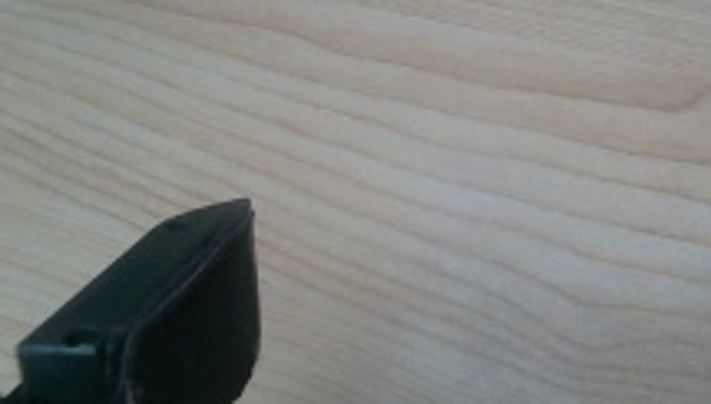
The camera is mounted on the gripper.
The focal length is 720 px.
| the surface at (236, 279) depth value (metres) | 0.092 |
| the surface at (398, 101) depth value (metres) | 0.175 |
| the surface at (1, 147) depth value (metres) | 0.197 |
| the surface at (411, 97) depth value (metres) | 0.174 |
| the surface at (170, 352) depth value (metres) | 0.075 |
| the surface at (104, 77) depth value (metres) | 0.207 |
